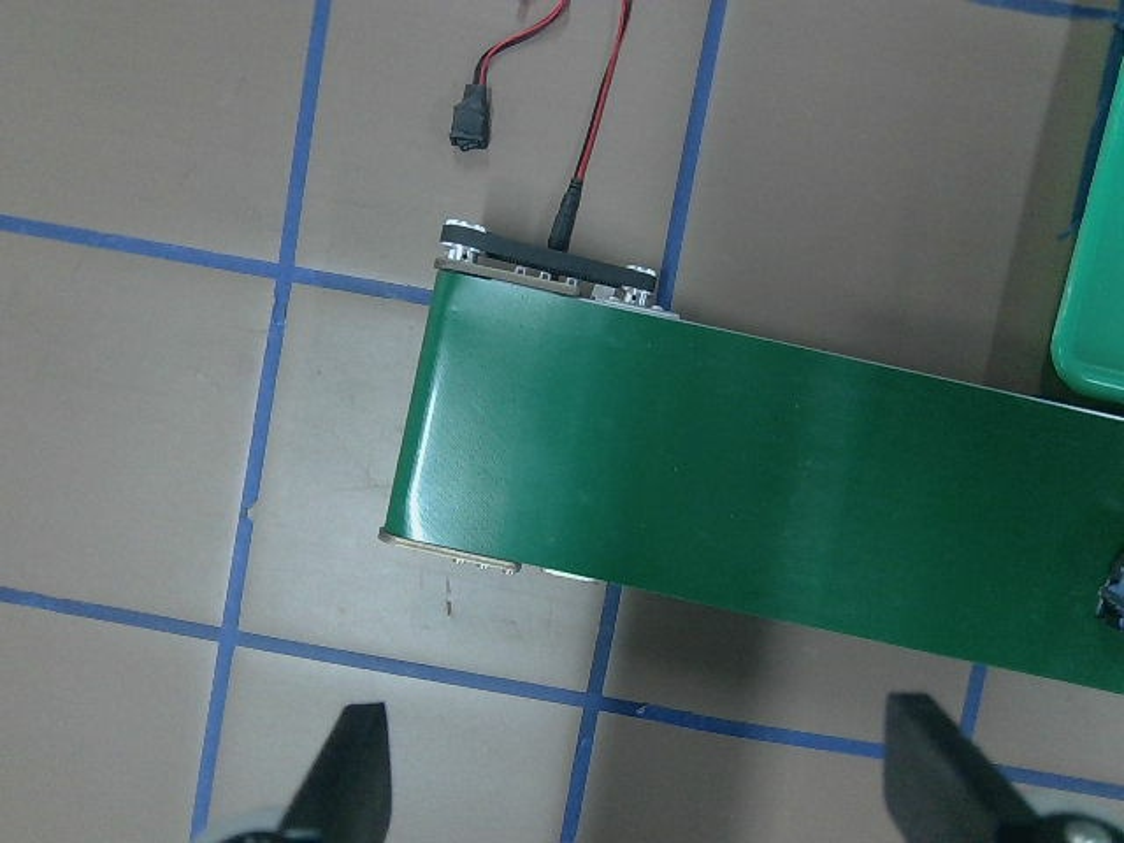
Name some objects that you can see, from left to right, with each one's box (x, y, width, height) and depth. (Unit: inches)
- green conveyor belt: [385, 272, 739, 420], 17.4 in
- black cable connector: [450, 84, 40, 67], 19.3 in
- black cable connector: [548, 179, 35, 72], 19.7 in

